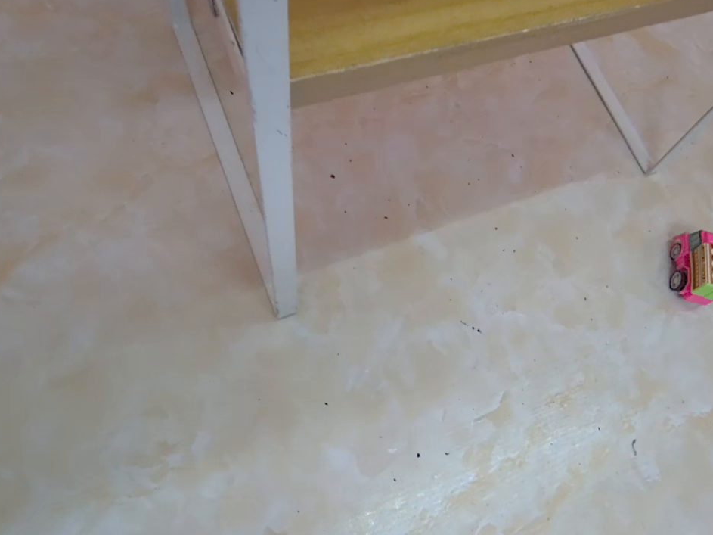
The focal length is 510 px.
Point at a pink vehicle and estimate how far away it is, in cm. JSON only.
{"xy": [702, 276], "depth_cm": 32.6}
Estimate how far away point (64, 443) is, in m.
0.250
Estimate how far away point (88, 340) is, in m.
0.267
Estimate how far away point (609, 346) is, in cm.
33.0
